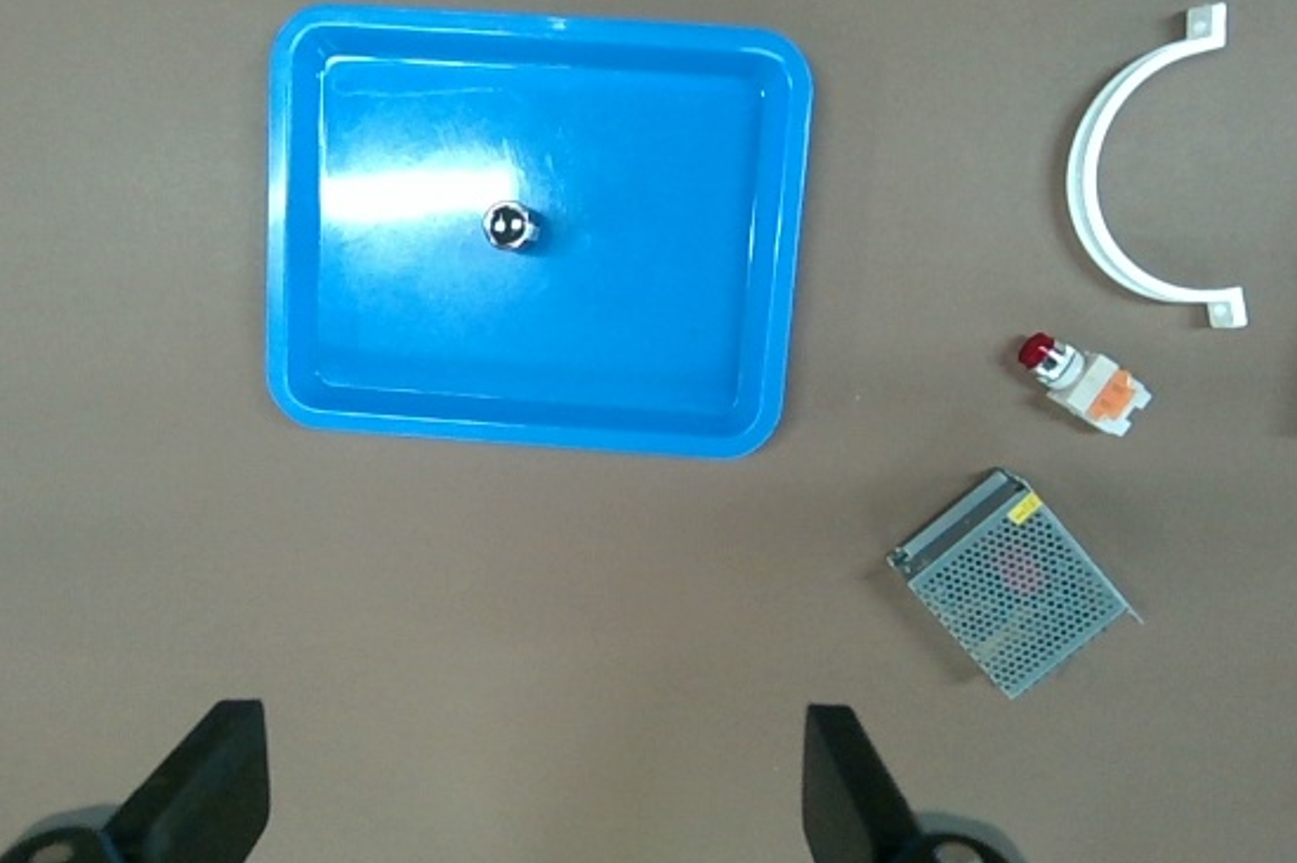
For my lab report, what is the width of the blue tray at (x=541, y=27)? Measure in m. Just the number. 0.337
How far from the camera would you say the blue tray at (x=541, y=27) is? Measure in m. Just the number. 0.553
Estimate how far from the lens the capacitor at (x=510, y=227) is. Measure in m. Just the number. 0.553
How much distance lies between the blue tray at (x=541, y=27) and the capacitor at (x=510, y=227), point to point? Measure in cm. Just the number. 12.3
